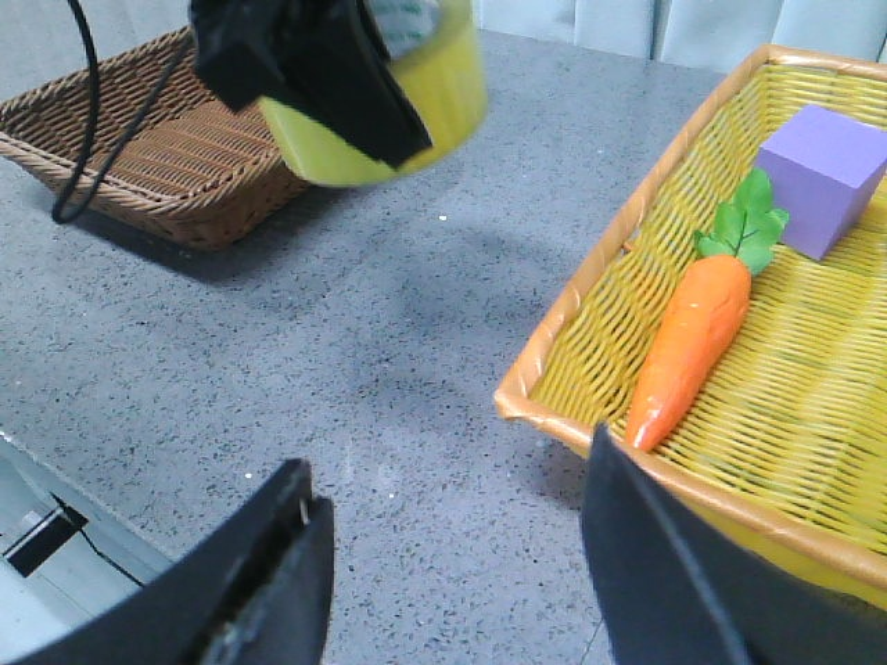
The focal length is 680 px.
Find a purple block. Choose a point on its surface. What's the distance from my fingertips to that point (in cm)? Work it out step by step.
Where the fingertips would meet: pixel (456, 503), depth ≈ 11.7 cm
Purple block: pixel (819, 162), depth ≈ 39.8 cm
Ahead = object depth - fingertip depth = 39.8 - 11.7 = 28.1 cm
Right of the fingertips ≈ 21.7 cm
Down from the fingertips ≈ -12.1 cm
Total distance = √(ahead² + right² + down²) = √(28.1² + 21.7² + (-12.1)²) = 37.5 cm
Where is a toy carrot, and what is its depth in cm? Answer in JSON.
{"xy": [692, 334], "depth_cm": 34.7}
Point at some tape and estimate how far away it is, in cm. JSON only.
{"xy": [430, 103], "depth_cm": 29.6}
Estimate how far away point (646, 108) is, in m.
0.62
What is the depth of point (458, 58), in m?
0.30
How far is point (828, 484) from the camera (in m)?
0.31
